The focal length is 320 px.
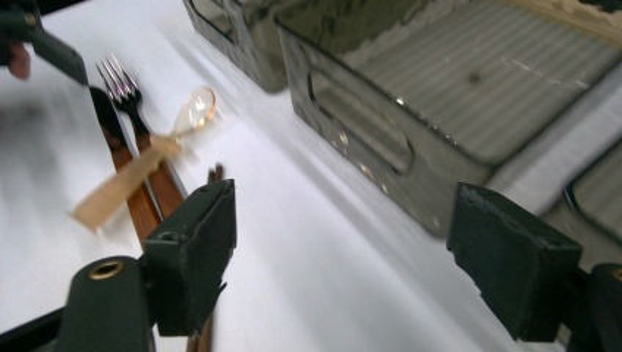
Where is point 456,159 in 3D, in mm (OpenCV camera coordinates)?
(60, -7, 129)

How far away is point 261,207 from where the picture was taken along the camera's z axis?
20.5cm

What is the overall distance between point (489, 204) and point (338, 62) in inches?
4.28

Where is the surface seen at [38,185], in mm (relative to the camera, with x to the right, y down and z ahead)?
(-204, 6, 237)

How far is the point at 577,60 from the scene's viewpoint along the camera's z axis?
25.2cm

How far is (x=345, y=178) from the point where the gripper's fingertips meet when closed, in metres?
0.099

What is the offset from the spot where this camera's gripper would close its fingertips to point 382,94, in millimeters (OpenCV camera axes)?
(24, -46, 33)

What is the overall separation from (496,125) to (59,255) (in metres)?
0.306

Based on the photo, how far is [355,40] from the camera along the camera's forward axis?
25.3 cm

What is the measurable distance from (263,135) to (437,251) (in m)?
0.143

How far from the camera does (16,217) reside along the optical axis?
0.223 metres

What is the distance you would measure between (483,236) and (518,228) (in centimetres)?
1.2

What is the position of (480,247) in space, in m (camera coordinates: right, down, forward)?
(0.045, 0.018, 0.083)

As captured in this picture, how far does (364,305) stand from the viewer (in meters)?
0.165

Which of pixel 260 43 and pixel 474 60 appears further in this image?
pixel 474 60

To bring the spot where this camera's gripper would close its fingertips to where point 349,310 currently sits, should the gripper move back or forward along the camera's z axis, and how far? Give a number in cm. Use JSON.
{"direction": "forward", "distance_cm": 5.3}

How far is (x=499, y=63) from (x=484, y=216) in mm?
234

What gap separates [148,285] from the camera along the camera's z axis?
6.5 cm

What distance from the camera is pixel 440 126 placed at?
22.8cm

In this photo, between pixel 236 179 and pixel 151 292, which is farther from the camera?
pixel 236 179

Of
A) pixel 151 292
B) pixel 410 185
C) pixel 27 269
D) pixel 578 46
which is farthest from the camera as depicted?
pixel 578 46

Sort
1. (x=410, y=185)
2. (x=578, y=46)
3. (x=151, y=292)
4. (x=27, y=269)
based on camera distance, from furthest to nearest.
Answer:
(x=578, y=46) → (x=27, y=269) → (x=410, y=185) → (x=151, y=292)

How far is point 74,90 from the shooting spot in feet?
0.977

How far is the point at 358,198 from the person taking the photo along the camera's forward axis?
20.0cm

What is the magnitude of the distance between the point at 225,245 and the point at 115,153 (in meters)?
0.197

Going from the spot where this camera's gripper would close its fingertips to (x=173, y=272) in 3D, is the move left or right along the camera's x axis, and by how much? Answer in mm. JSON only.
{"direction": "left", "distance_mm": 37}

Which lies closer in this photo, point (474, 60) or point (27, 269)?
point (27, 269)
